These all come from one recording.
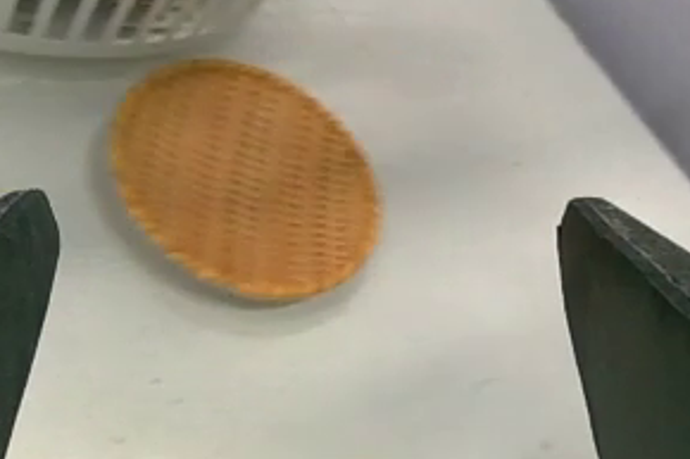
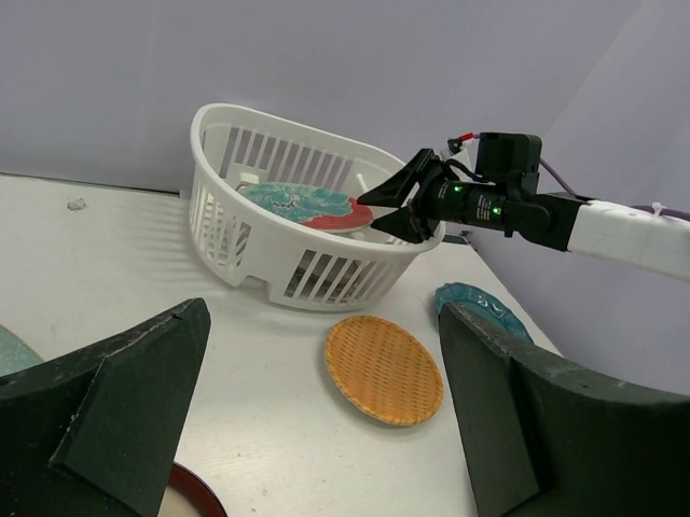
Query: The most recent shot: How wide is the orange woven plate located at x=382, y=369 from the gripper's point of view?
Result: 18 centimeters.
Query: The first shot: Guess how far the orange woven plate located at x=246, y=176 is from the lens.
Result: 59 centimeters.
